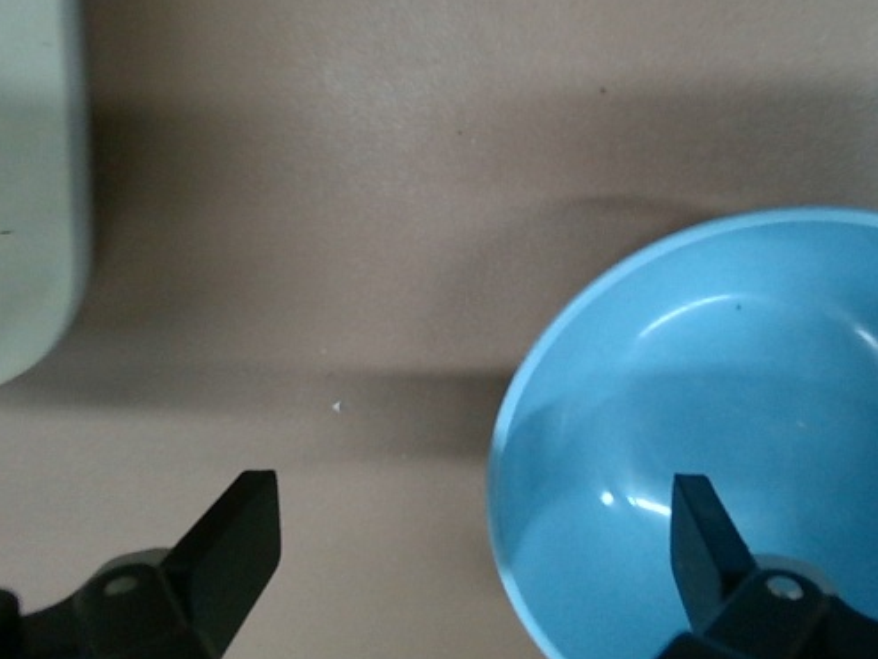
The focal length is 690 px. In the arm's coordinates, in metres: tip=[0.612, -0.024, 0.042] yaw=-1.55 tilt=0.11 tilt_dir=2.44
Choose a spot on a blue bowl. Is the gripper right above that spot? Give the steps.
Blue bowl: at (870, 382)
Where the gripper would land: (477, 502)
Offset right in the picture: about 0.105 m
Offset up in the picture: about 0.020 m
Picture right, in the arm's axes = (cos(yaw), sin(yaw)) = (cos(-1.55), sin(-1.55)) = (0.021, -1.000)
Picture up, in the arm's axes = (-sin(yaw), cos(yaw)) = (1.000, 0.021)
Move = offset right * picture right + offset up * picture up = 0.105 * (0.021, -1.000) + 0.020 * (1.000, 0.021) = (0.022, -0.105) m
New position = tip + move = (0.612, -0.024) + (0.022, -0.105) = (0.634, -0.129) m
Distance to move = sqrt(0.022^2 + (-0.105)^2) = 0.107 m
Lined up (within 0.02 m)? 0.107 >= 0.02, so no
